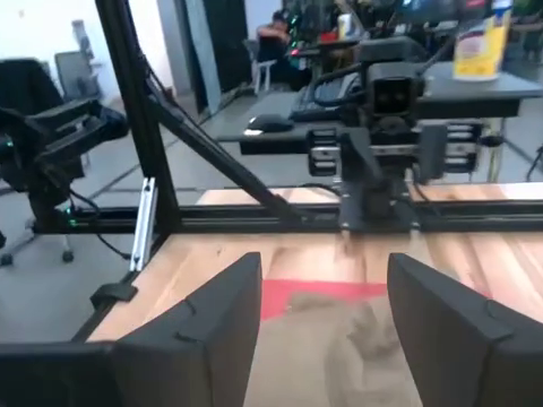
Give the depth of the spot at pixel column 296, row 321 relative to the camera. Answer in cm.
roughly 34.5 cm
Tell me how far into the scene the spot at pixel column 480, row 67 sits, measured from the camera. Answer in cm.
roughly 86.7 cm
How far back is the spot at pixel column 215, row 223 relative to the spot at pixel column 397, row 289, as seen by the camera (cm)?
roughly 56.0 cm
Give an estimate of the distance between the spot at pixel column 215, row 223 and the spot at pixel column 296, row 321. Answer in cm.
roughly 34.2 cm
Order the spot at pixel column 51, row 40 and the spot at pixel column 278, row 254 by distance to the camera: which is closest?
the spot at pixel column 278, row 254
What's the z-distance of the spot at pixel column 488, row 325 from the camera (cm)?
roughly 6.2 cm
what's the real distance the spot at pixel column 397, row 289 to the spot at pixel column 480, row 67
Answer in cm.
roughly 97.8 cm
